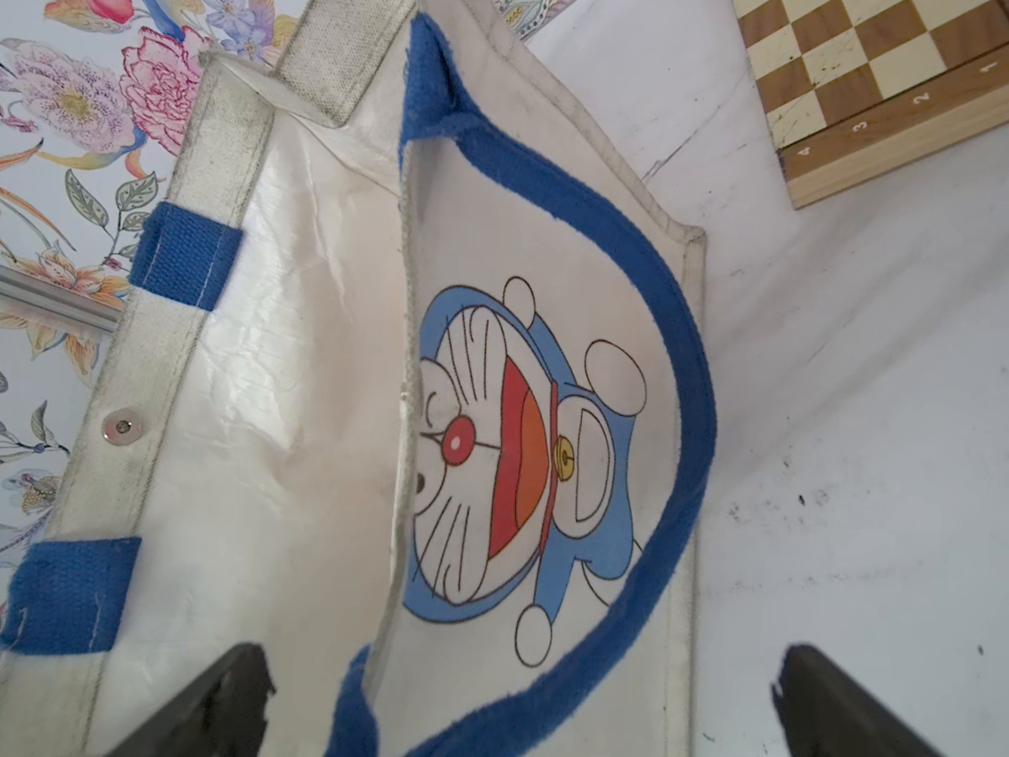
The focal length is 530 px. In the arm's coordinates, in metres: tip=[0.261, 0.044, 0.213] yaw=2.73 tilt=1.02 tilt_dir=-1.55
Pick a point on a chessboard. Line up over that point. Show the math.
Chessboard: pixel (911, 32)
Going straight down, the gripper lands at: (769, 654)
Error right in the image ≈ 0.122 m
Error up in the image ≈ 0.266 m
Image right, in the arm's axes = (cos(yaw), sin(yaw)) = (cos(2.73), sin(2.73)) = (-0.916, 0.400)
Image up, in the arm's axes = (-sin(yaw), cos(yaw)) = (-0.400, -0.916)
Move = error right * image right + error up * image up = 0.122 * (-0.916, 0.400) + 0.266 * (-0.400, -0.916) = (-0.218, -0.195) m
Target = tip + move = (0.261, 0.044) + (-0.218, -0.195) = (0.043, -0.151) m
Distance to move = sqrt((-0.218)^2 + (-0.195)^2) = 0.292 m
Already lined up (within 0.02 m)? 0.292 >= 0.02, so no
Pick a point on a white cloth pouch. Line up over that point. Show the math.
White cloth pouch: pixel (351, 301)
Going straight down, the gripper lands at: (769, 654)
Error right in the image ≈ -0.156 m
Error up in the image ≈ 0.161 m
Image right, in the arm's axes = (cos(yaw), sin(yaw)) = (cos(2.73), sin(2.73)) = (-0.916, 0.400)
Image up, in the arm's axes = (-sin(yaw), cos(yaw)) = (-0.400, -0.916)
Move = error right * image right + error up * image up = -0.156 * (-0.916, 0.400) + 0.161 * (-0.400, -0.916) = (0.078, -0.210) m
Target = tip + move = (0.261, 0.044) + (0.078, -0.210) = (0.339, -0.166) m
Distance to move = sqrt(0.078^2 + (-0.210)^2) = 0.224 m
Already lined up (within 0.02 m)? 0.224 >= 0.02, so no
